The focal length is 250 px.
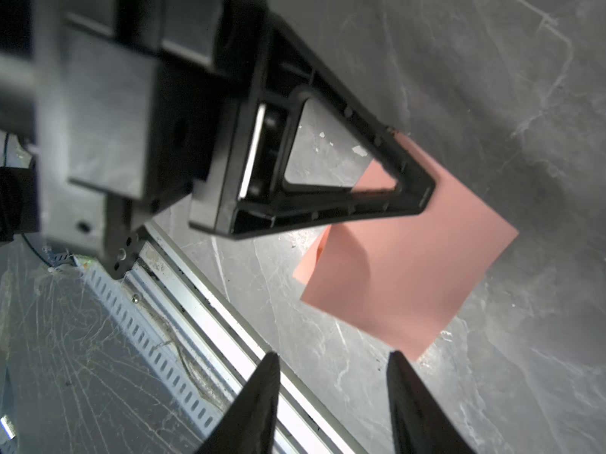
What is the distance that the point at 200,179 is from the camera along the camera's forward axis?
3.18 inches

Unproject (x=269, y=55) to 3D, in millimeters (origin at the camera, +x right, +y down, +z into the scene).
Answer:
(-9, -44, 71)

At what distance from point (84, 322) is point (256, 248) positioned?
291 millimetres

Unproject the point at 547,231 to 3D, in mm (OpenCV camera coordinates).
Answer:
(163, 3, 157)

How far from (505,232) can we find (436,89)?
0.12 m

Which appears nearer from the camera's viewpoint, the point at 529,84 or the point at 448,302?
the point at 448,302

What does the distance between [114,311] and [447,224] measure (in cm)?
38.9

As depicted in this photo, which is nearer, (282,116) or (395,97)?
(282,116)

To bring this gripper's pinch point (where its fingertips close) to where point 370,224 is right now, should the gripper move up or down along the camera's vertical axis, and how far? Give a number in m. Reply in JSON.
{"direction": "up", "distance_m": 0.050}

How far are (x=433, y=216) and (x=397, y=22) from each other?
0.16m

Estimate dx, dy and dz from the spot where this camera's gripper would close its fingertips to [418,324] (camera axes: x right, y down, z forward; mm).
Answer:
(49, -4, 28)

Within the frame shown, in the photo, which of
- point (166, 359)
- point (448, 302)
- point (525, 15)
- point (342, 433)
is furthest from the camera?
point (166, 359)

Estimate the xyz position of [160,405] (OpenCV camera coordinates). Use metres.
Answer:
(-0.169, 0.198, 0.322)

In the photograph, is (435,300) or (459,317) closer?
(435,300)

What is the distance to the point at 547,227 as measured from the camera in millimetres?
157

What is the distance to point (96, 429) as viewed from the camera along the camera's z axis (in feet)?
1.24

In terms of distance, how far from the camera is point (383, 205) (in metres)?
0.10

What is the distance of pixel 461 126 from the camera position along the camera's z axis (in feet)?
0.56

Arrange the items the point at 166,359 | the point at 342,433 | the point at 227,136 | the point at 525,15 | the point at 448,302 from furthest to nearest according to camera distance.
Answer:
the point at 166,359 > the point at 342,433 > the point at 525,15 > the point at 448,302 > the point at 227,136

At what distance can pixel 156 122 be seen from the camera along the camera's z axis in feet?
0.17

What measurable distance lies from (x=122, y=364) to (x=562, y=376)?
44.5 cm

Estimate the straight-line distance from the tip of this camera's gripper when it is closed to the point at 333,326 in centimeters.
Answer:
13.5

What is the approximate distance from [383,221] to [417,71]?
0.14 meters

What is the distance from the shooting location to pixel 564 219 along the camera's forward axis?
6.00 inches

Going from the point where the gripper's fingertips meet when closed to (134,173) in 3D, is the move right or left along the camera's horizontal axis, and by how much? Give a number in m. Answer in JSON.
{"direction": "left", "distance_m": 0.043}

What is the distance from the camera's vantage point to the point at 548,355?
0.536 feet

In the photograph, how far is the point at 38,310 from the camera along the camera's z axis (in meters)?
0.41
